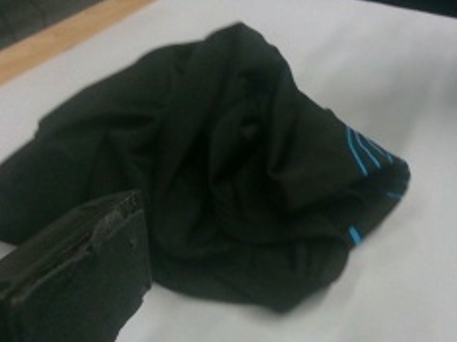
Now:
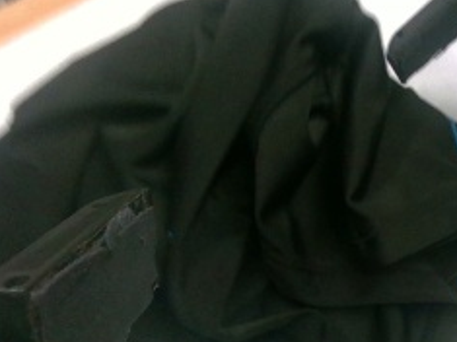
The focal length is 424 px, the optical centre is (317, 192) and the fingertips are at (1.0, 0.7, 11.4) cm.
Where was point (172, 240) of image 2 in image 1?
[155, 200]
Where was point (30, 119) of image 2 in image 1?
[56, 125]
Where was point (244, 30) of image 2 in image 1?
[203, 68]
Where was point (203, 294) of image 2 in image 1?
[175, 232]
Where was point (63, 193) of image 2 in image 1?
[84, 172]
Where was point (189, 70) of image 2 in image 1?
[167, 94]
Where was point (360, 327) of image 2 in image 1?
[279, 255]
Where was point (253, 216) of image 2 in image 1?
[208, 184]
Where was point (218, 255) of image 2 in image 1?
[185, 209]
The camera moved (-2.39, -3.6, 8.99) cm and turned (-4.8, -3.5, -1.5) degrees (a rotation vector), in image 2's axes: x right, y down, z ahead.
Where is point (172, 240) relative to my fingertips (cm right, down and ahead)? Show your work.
Same point in image 1: (155, 200)
Lens distortion: small
Without the rotation = (155, 200) rotated by (4.8, 3.5, 1.5) degrees = (184, 161)
Shift in y = 161 - 240 = -79 px
Pixels from centre = 161 - 192 = -31 px
Depth = (focal length · move down - pixels from centre · move ahead) / shift = (424 · (-3.6) - (-31) · 8.99) / (-79) = (-1526.4 - (-278.69)) / (-79) = -1247.71 / (-79) = 15.8 cm
Right of the camera = (x - centre x) · depth / focal length = (172 - 317) · 15.8 / 424 = -5.4 cm
Down from the camera = (y - centre y) · depth / focal length = (240 - 192) · 15.8 / 424 = 1.8 cm
From the fingertips = (right, down, depth) - fingertips = (-5.4, 1.8, 15.8) - (1.0, 0.7, 11.4) = (-6.4, 1.1, 4.4) cm
Between the fingers? no
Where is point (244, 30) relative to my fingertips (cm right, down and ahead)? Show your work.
Same point in image 1: (203, 68)
Lens distortion: small, but the parallax is too slight for a reliable depth
Depth by eye ≈ 16.4 cm
Right of the camera = (x - centre x) · depth / focal length = (244 - 317) · 16.4 / 424 = -2.8 cm
Down from the camera = (y - centre y) · depth / focal length = (30 - 192) · 16.4 / 424 = -6.3 cm
From the fingertips = (right, down, depth) - fingertips = (-2.8, -6.3, 16.4) - (1.0, 0.7, 11.4) = (-3.8, -7.0, 5.0) cm
Between the fingers? no
